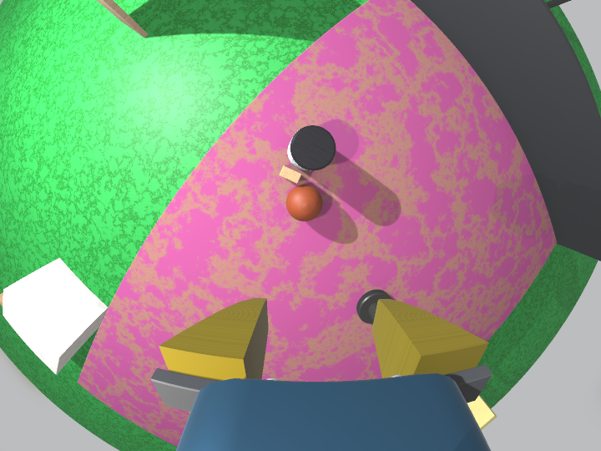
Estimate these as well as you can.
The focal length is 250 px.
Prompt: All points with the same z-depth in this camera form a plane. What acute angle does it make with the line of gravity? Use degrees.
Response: 76

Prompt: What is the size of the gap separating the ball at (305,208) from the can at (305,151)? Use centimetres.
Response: 3

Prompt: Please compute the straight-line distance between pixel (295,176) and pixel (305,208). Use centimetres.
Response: 6

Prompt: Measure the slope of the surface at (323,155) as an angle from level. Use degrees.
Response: 0

